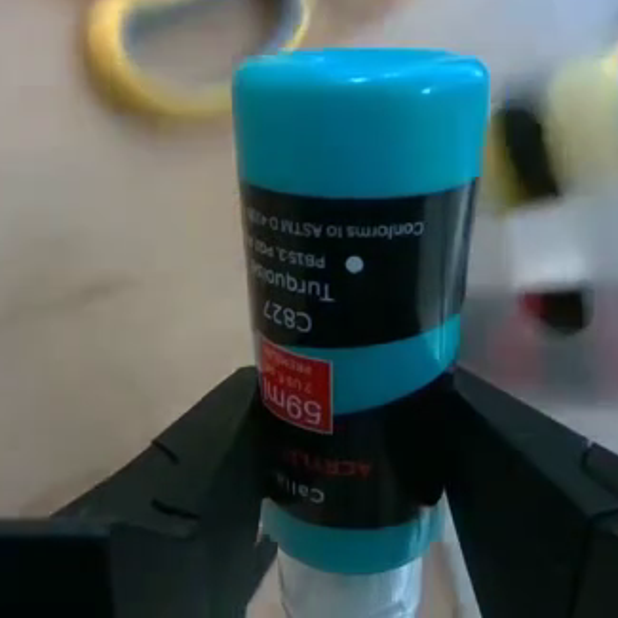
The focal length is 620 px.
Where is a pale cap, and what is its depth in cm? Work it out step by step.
Position in the image: (350, 590)
Edge pixels: (282, 585), (421, 585)
Apparent size = 421 - 282 = 139 px
Actual size ~ 2.4 cm
Distance from the camera = focal length * actual size / apparent size = 620 * 2.4 / 139 = 10.7 cm
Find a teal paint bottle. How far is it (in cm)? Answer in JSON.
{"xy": [354, 257], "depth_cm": 8.1}
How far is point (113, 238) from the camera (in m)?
0.14
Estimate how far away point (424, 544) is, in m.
0.10
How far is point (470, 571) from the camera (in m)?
0.09
